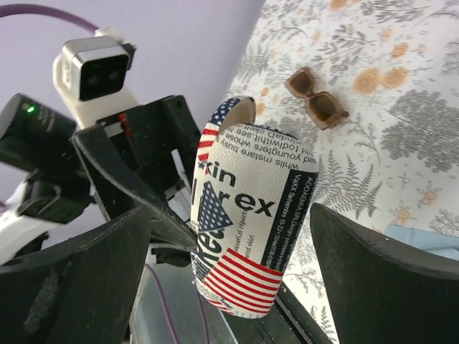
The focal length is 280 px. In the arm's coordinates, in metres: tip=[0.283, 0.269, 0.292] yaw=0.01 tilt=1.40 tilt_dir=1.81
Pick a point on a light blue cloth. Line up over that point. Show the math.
Light blue cloth: pixel (442, 245)
Where the gripper would land: (235, 212)
Gap right in the picture ~ 0.006 m
Gap up in the picture ~ 0.007 m (measured parallel to the ground, though from here the point appears below the landing spot)
Picture right, in the arm's axes = (cos(yaw), sin(yaw)) = (cos(0.01), sin(0.01)) = (1.000, 0.010)
Picture up, in the arm's axes = (-sin(yaw), cos(yaw)) = (-0.010, 1.000)
Move = gap right * picture right + gap up * picture up = 0.006 * (1.000, 0.010) + 0.007 * (-0.010, 1.000) = (0.006, 0.007) m
New position = tip + move = (0.283, 0.269) + (0.006, 0.007) = (0.289, 0.276) m
Length of the move = sqrt(0.006**2 + 0.007**2) = 0.009 m
Lined up already (within 0.02 m)? 0.009 < 0.02, so yes
